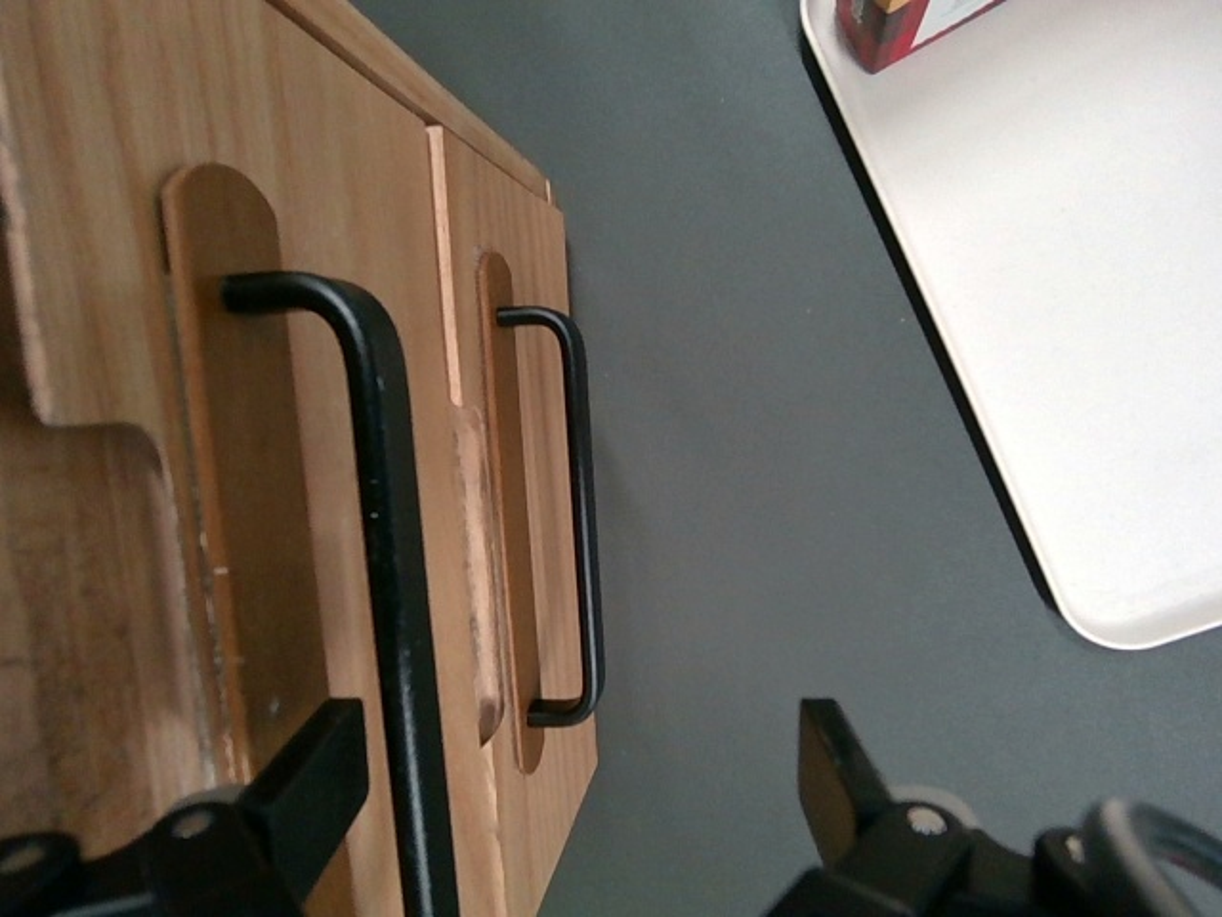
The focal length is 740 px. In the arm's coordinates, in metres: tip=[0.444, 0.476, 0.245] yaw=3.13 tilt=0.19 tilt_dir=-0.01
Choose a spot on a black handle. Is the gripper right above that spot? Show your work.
Black handle: at (548, 715)
Going straight down, the gripper lands at: (693, 494)
Offset right in the picture ≈ -0.046 m
Offset up in the picture ≈ -0.068 m
Picture right, in the arm's axes = (cos(yaw), sin(yaw)) = (cos(3.13), sin(3.13)) = (-1.000, 0.012)
Picture up, in the arm's axes = (-sin(yaw), cos(yaw)) = (-0.012, -1.000)
Move = offset right · picture right + offset up · picture up = -0.046 · (-1.000, 0.012) + (-0.068) · (-0.012, -1.000) = (0.047, 0.067) m
New position = tip + move = (0.444, 0.476) + (0.047, 0.067) = (0.491, 0.543) m
Length of the move = √(0.047² + 0.067²) = 0.082 m
Lined up (within 0.02 m)? 0.082 ≥ 0.02, so no
